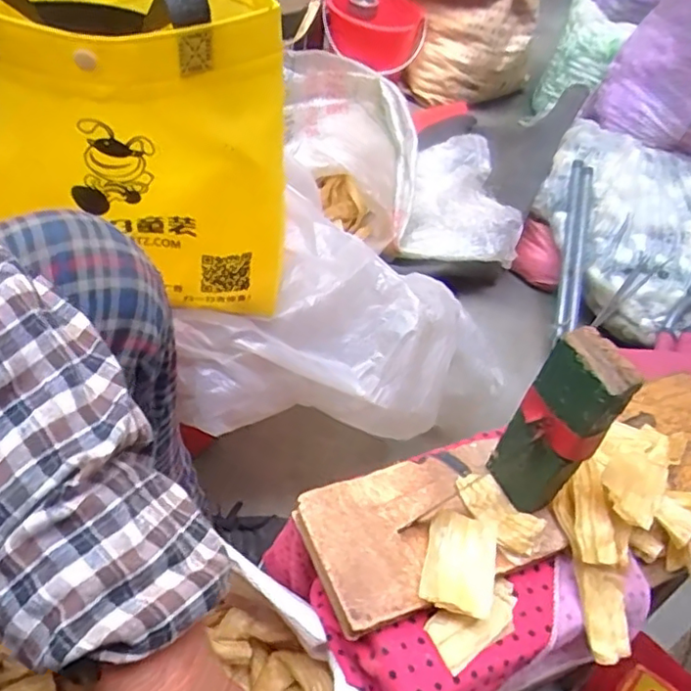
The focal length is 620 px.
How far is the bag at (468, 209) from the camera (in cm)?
109.6
